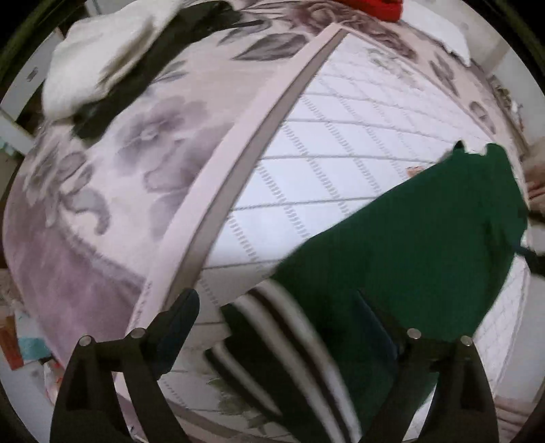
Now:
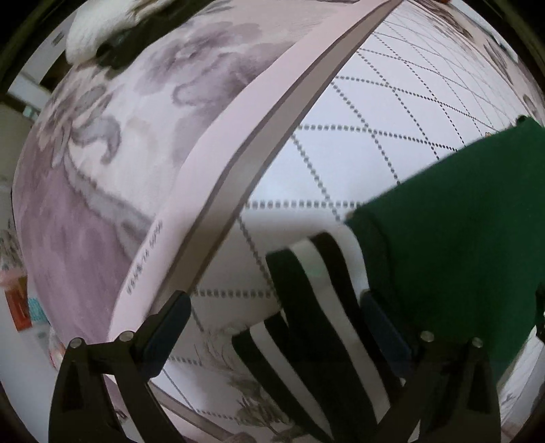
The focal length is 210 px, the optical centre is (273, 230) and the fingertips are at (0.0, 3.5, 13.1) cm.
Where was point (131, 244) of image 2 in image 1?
[131, 295]
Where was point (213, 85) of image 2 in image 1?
[174, 173]
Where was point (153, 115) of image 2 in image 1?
[132, 197]
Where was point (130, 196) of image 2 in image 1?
[124, 261]
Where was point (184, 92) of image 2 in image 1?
[153, 178]
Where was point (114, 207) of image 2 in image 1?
[113, 269]
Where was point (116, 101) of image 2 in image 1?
[98, 175]
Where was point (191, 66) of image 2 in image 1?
[155, 151]
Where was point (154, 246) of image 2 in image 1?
[148, 297]
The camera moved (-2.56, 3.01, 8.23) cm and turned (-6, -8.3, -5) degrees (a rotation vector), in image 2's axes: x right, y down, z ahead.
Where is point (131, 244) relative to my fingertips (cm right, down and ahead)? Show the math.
Match in image 1: (131, 295)
Lens distortion: too large to triangulate
Estimated depth ≈ 14.5 cm
Right of the camera ≈ -11.8 cm
Down from the camera ≈ 1.2 cm
From the fingertips = (right, down, depth) - fingertips = (-11.8, 1.2, 14.5) - (0.0, 3.5, 13.1) = (-11.8, -2.3, 1.4) cm
Would closing now pinch that exact spot? no
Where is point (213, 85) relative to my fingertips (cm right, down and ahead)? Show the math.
Match in image 1: (174, 173)
Lens distortion: too large to triangulate
Estimated depth ≈ 15.4 cm
Right of the camera ≈ -5.5 cm
Down from the camera ≈ -13.3 cm
From the fingertips = (right, down, depth) - fingertips = (-5.5, -13.3, 15.4) - (0.0, 3.5, 13.1) = (-5.5, -16.8, 2.3) cm
Would closing now pinch that exact spot? no
